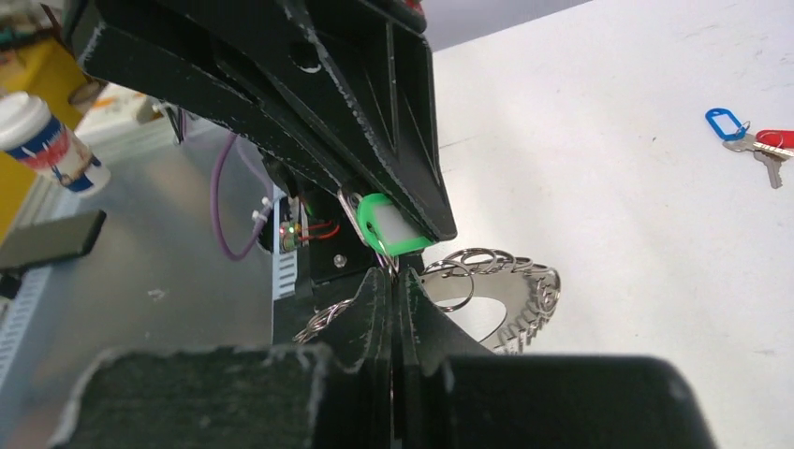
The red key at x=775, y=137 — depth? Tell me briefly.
The red key at x=775, y=137 sits 38.6 centimeters from the camera.
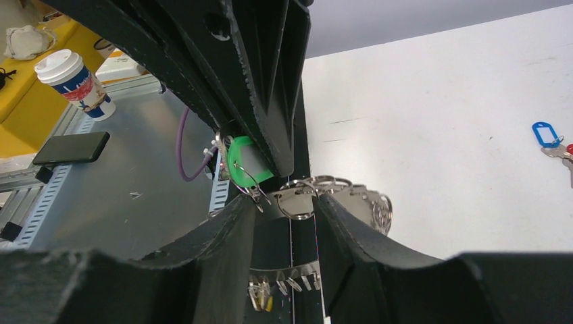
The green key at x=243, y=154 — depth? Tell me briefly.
The green key at x=243, y=154 sits 12.7 centimeters from the camera.
